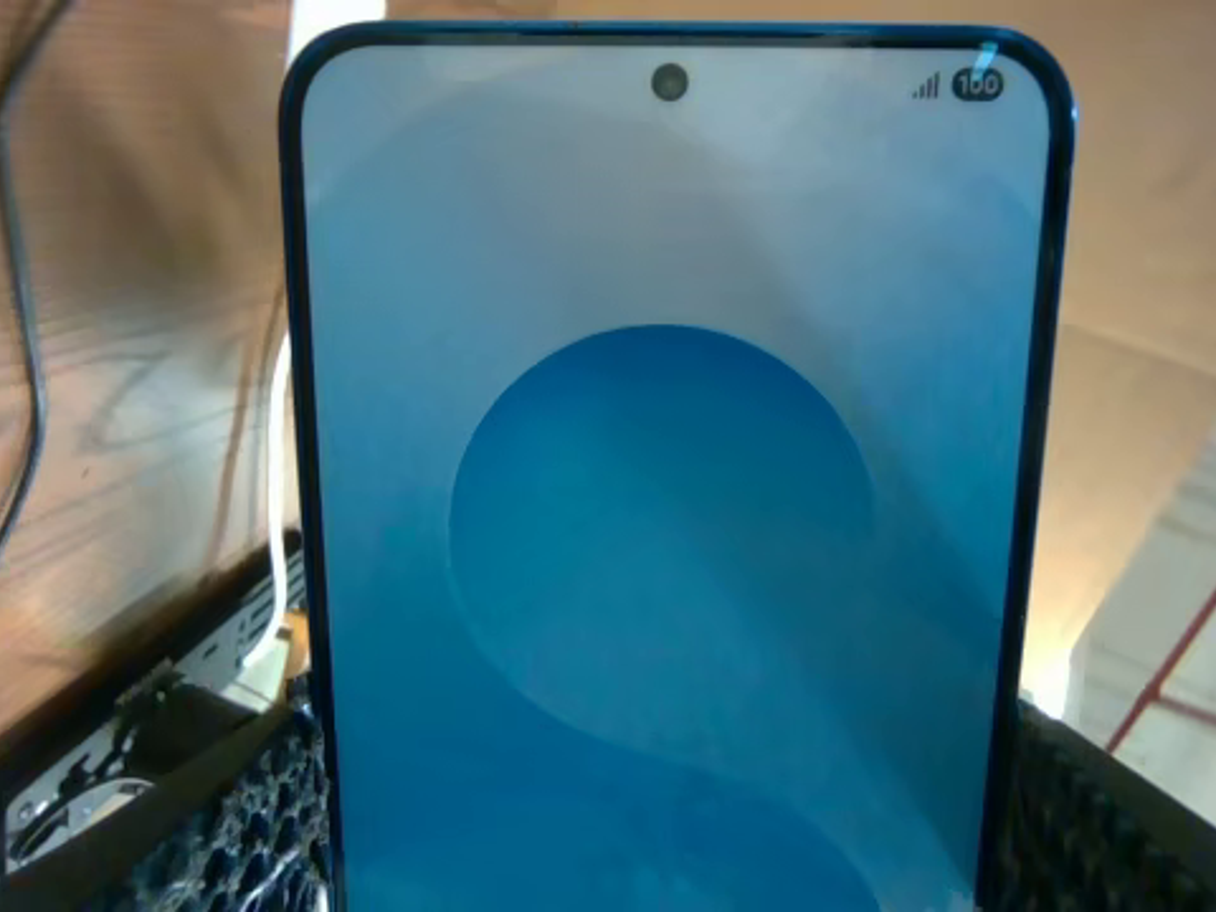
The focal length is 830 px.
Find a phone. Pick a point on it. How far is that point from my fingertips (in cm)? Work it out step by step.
Where the fingertips would meet: at (656, 748), depth ≈ 9.5 cm
Phone: at (677, 241), depth ≈ 7.7 cm
Ahead = object depth - fingertip depth = 7.7 - 9.5 = -1.8 cm
Right of the fingertips ≈ 0.2 cm
Down from the fingertips ≈ -5.4 cm
Distance = √(ahead² + right² + down²) = √((-1.8)² + 0.2² + (-5.4)²) = 5.7 cm
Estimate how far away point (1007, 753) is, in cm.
8.8
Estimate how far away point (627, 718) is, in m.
0.087
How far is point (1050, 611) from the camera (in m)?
0.910
